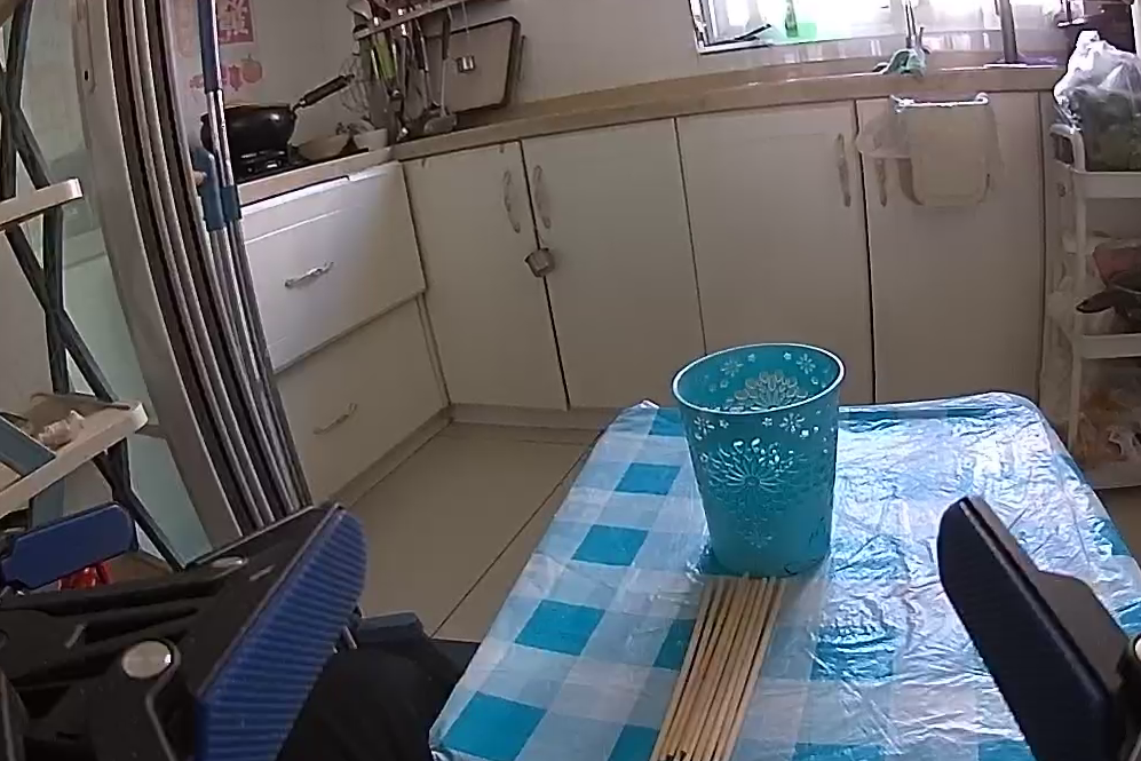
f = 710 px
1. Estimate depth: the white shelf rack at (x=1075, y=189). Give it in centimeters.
97.8 cm.
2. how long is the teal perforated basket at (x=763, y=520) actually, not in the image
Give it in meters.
0.193 m.
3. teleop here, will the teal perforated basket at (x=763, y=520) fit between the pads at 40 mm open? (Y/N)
N.
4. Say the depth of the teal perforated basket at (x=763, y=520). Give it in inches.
20.1 in.
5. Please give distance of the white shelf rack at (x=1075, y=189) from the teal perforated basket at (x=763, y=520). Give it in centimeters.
83.9 cm.
